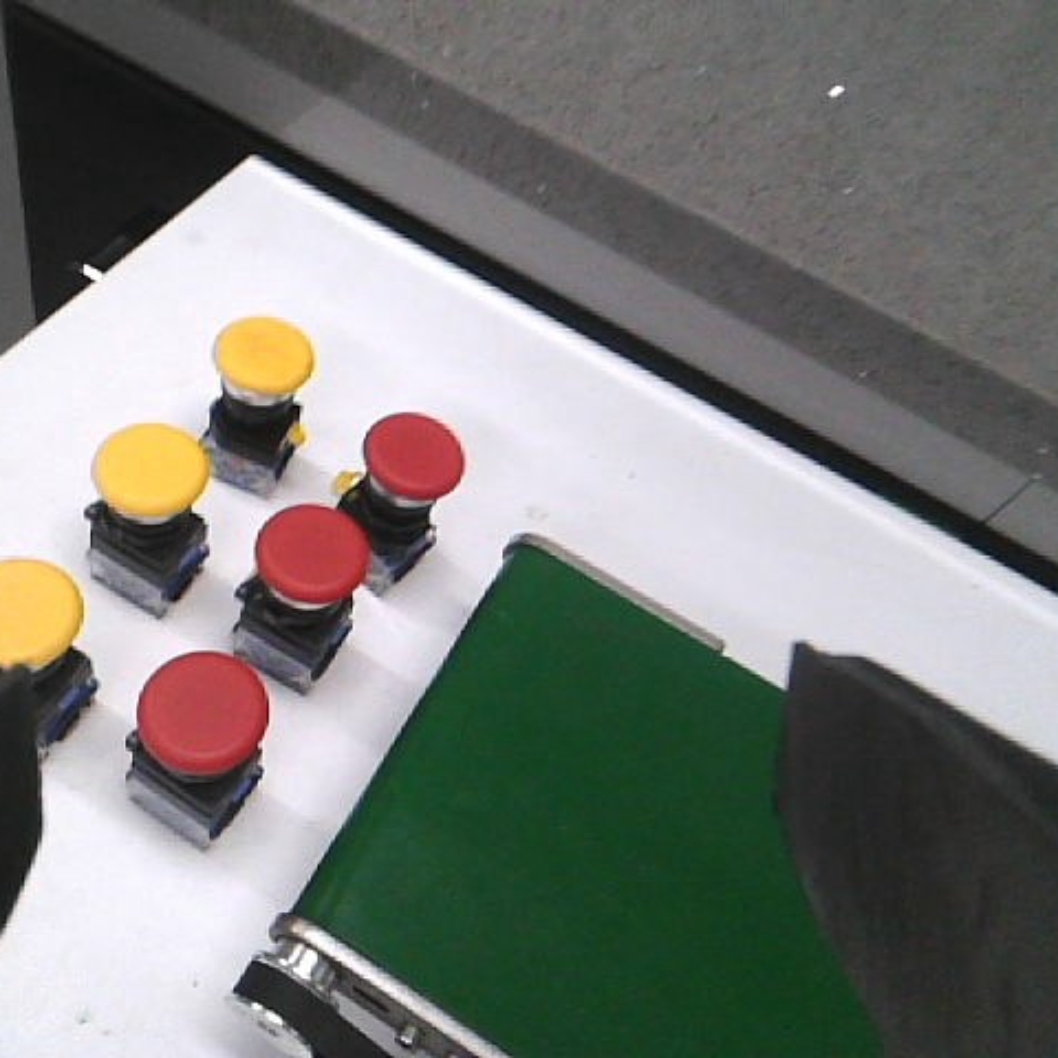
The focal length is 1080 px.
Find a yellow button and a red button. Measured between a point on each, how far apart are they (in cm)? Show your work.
Yellow button: pixel (18, 611), depth ≈ 32.2 cm
Red button: pixel (203, 706), depth ≈ 31.7 cm
Gap in the image plane ≈ 6.2 cm
Depth gap = 32.2 - 31.7 = 0.5 cm
Straight-line distance = √(gap in the image plane² + depth gap²) = √(6.2² + 0.5²) = 6.2 cm
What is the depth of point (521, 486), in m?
0.486
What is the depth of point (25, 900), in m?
0.347
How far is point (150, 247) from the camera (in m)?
0.526
